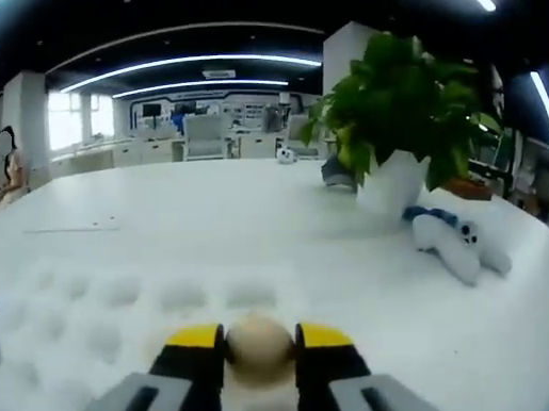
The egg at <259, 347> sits 9 cm from the camera.
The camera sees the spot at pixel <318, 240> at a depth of 29 cm.
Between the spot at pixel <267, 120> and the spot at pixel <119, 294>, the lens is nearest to the spot at pixel <119, 294>.
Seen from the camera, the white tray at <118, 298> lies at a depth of 16 cm.
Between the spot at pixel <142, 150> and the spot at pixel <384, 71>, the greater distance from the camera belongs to the spot at pixel <142, 150>.
